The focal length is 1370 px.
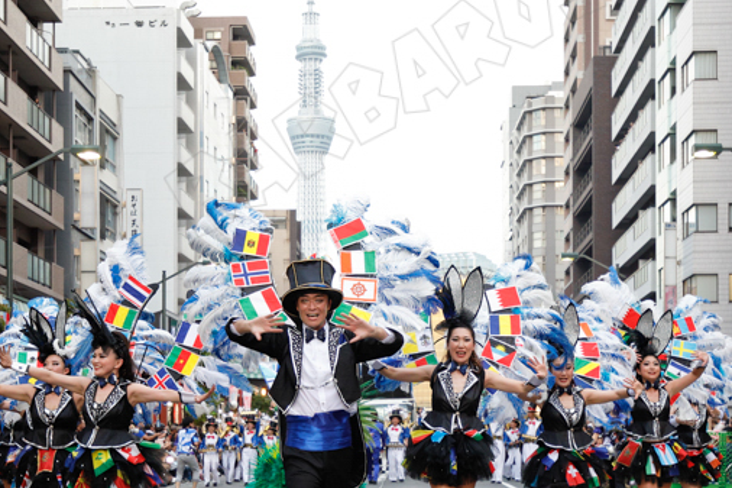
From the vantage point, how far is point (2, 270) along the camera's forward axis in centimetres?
4104

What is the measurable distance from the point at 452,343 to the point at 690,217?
46.4 metres

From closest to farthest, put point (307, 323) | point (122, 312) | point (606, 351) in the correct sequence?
point (307, 323)
point (122, 312)
point (606, 351)

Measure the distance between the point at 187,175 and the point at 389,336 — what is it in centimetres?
6989

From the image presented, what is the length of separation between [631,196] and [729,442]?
50.7 m

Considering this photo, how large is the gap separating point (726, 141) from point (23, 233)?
26.9m

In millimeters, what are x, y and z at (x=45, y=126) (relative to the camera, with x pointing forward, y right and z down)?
(47766, -11225, -4100)

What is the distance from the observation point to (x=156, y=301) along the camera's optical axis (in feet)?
225

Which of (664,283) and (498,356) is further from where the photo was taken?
(664,283)

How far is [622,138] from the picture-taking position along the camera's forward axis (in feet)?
250

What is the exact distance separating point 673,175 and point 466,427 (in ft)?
165

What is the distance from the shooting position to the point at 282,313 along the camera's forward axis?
9.05 m

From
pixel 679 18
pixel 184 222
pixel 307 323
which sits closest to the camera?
pixel 307 323

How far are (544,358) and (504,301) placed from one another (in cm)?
86

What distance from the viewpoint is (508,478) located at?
36974 millimetres

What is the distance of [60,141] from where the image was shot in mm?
50634

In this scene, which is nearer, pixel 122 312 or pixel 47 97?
pixel 122 312

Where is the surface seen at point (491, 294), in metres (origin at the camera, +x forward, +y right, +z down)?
(11.76, 1.08, 0.44)

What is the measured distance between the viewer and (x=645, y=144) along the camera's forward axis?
216 feet

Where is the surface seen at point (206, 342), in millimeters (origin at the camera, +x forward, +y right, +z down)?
(18600, -2184, 1345)

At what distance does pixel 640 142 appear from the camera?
6665 centimetres

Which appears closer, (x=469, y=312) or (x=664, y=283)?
(x=469, y=312)

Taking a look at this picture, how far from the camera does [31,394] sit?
10.1 m
